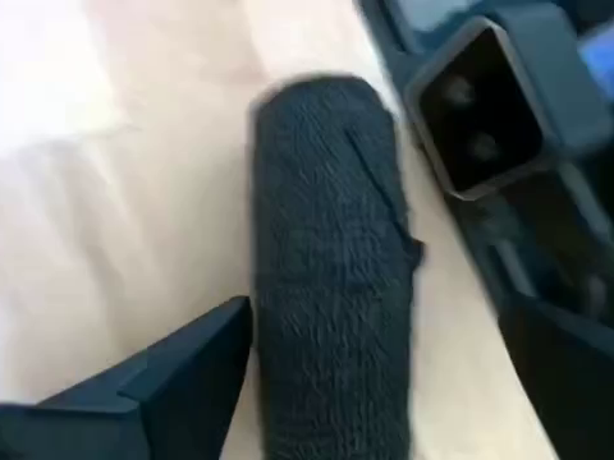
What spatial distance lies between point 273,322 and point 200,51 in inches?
3.83

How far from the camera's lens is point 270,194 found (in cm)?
9.4

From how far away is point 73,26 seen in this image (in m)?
0.131

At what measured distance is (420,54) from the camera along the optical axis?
0.155 metres

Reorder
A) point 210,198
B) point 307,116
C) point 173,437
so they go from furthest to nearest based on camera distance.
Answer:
point 210,198
point 307,116
point 173,437

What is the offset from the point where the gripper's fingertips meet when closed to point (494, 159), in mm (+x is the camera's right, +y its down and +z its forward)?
(35, -40, 4)

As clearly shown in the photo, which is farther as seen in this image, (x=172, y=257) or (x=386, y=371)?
(x=172, y=257)

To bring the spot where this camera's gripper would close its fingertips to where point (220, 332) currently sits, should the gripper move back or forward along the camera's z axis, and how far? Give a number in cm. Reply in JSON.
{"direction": "back", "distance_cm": 2.3}

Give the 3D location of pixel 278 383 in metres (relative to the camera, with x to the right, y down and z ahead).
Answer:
(-0.006, 0.033, 0.088)

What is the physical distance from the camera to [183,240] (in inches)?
4.93

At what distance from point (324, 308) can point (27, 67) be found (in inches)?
4.46

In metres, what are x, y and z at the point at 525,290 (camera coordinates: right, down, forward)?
(0.074, 0.021, 0.136)

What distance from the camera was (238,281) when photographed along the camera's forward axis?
0.126 meters

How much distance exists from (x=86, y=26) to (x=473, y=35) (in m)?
0.115

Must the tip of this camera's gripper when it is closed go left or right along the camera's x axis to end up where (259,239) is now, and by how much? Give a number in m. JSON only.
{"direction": "left", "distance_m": 0.028}

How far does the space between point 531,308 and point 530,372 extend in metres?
0.014

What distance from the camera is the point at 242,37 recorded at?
14.5 cm

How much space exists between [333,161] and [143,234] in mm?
64

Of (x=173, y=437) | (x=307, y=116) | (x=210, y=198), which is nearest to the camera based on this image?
(x=173, y=437)

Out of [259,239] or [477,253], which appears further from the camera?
[477,253]

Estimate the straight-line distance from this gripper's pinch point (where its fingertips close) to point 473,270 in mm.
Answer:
57

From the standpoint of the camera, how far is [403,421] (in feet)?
0.293

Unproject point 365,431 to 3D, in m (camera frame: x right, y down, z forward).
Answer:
(0.012, 0.042, 0.084)

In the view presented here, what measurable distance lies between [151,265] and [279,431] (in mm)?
61

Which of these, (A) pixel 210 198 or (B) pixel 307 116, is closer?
(B) pixel 307 116

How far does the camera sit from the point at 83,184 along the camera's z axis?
0.123 meters

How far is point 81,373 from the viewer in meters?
0.112
